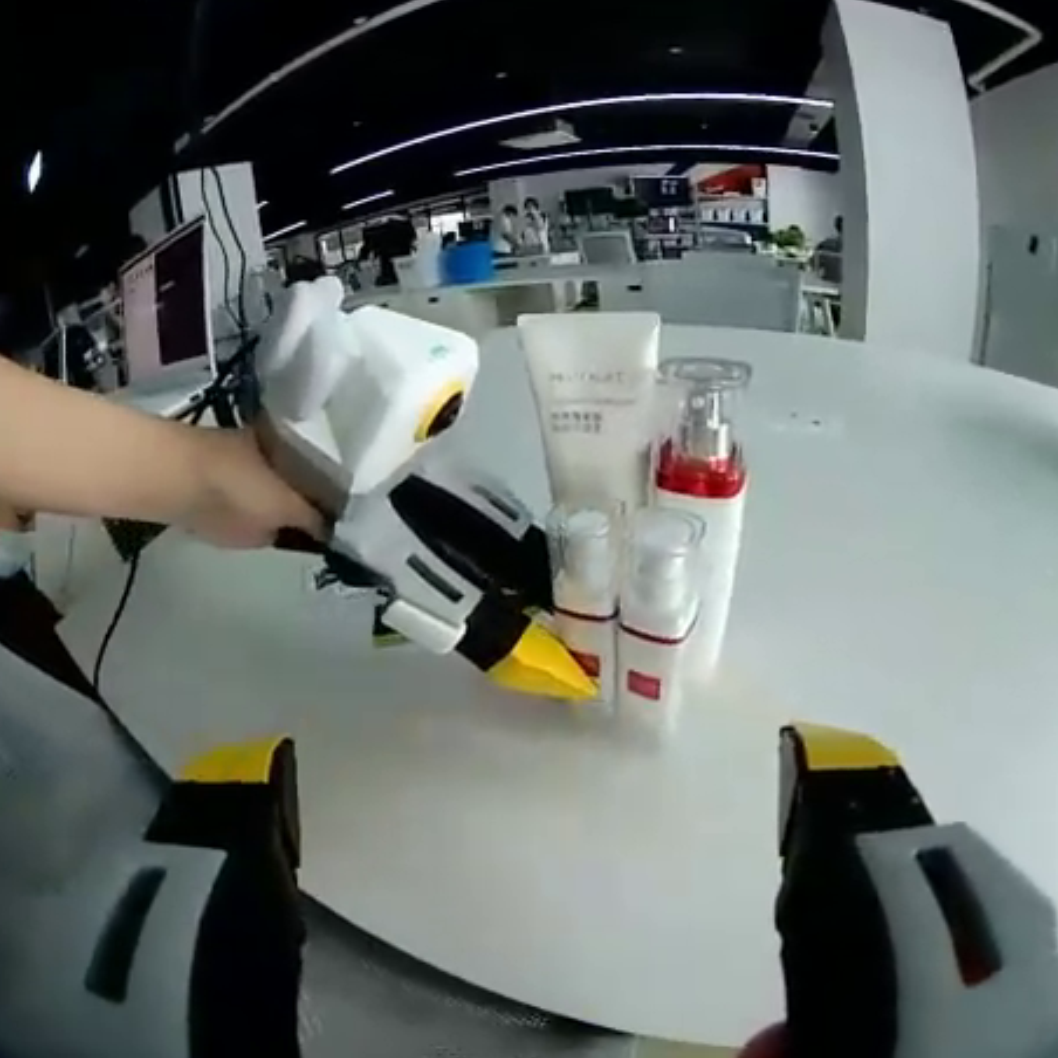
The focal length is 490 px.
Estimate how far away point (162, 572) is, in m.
0.405
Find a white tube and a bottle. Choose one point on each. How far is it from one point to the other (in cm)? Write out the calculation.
White tube: at (591, 363), depth ≈ 19.6 cm
Bottle: at (658, 605), depth ≈ 17.3 cm
Offset across the image ≈ 9.8 cm
Depth offset = 19.6 - 17.3 = 2.3 cm
Straight-line distance = √(offset across the image² + depth offset²) = √(9.8² + 2.3²) = 10.1 cm
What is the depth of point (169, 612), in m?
0.348
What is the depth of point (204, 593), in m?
0.368
